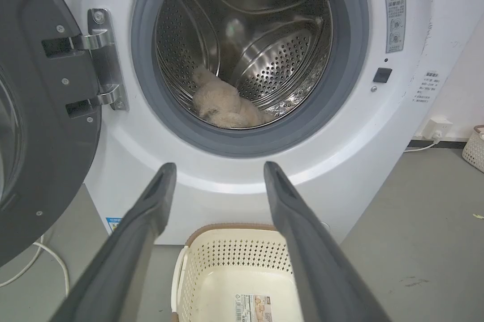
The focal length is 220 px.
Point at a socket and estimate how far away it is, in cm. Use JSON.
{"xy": [438, 124], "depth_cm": 95.7}
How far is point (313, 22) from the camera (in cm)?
62.7
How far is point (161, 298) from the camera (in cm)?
50.6
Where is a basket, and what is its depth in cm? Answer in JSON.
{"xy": [234, 284], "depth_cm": 52.6}
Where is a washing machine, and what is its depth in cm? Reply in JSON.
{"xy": [70, 113], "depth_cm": 28.3}
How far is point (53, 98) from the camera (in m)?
0.257
